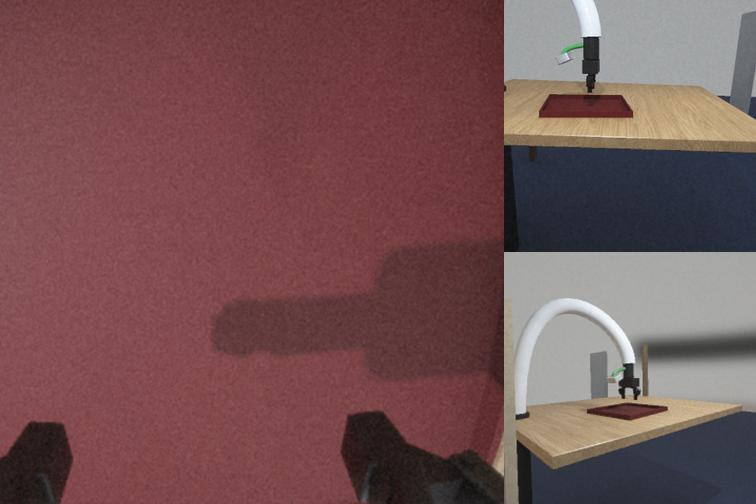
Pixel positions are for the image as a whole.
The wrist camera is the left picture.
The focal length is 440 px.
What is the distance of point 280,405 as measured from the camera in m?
0.160

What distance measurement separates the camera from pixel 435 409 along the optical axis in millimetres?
169

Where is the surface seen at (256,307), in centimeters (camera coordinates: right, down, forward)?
(0.2, 1.8, 14.6)

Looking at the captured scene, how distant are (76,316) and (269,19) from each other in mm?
113

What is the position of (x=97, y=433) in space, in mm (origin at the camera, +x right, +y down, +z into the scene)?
(-60, 71, 156)

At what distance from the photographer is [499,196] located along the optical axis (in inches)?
5.65

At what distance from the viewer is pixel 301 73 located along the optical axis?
0.412 feet

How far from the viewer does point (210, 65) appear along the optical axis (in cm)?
12.2

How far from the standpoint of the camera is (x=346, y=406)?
16.3cm

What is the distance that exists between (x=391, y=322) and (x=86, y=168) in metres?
0.115

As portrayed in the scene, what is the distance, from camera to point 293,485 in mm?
175

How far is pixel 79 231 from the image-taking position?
0.132 metres
